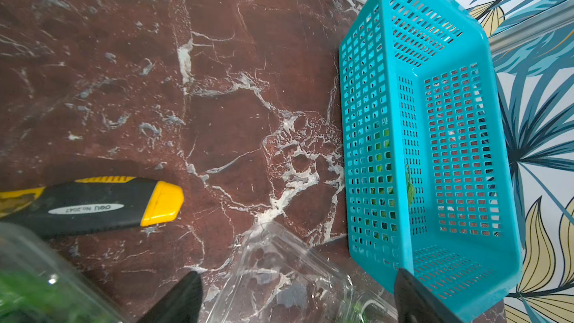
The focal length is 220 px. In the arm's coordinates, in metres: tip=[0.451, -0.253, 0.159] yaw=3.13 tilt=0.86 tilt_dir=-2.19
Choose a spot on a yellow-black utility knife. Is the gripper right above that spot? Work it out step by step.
Yellow-black utility knife: at (90, 205)
Where the gripper would land: (217, 237)
Gap right in the picture: about -0.090 m
Gap up in the picture: about 0.028 m
Picture right, in the arm's axes = (cos(yaw), sin(yaw)) = (cos(3.13), sin(3.13)) = (-1.000, 0.012)
Picture up, in the arm's axes = (-sin(yaw), cos(yaw)) = (-0.012, -1.000)
Move = gap right * picture right + gap up * picture up = -0.090 * (-1.000, 0.012) + 0.028 * (-0.012, -1.000) = (0.090, -0.029) m
Goal = tip + move = (0.451, -0.253) + (0.090, -0.029) = (0.541, -0.282) m
Distance to move = sqrt(0.090^2 + (-0.029)^2) = 0.095 m
Lined up (within 0.02 m)? 0.095 >= 0.02, so no
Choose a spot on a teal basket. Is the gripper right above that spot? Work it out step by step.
Teal basket: at (421, 118)
Where the gripper would land: (217, 237)
Gap right in the picture: about 0.347 m
Gap up in the picture: about 0.170 m
Picture right, in the arm's axes = (cos(yaw), sin(yaw)) = (cos(3.13), sin(3.13)) = (-1.000, 0.012)
Picture up, in the arm's axes = (-sin(yaw), cos(yaw)) = (-0.012, -1.000)
Move = gap right * picture right + gap up * picture up = 0.347 * (-1.000, 0.012) + 0.170 * (-0.012, -1.000) = (-0.349, -0.166) m
Goal = tip + move = (0.451, -0.253) + (-0.349, -0.166) = (0.102, -0.419) m
Distance to move = sqrt((-0.349)^2 + (-0.166)^2) = 0.386 m
Lined up (within 0.02 m)? 0.386 >= 0.02, so no
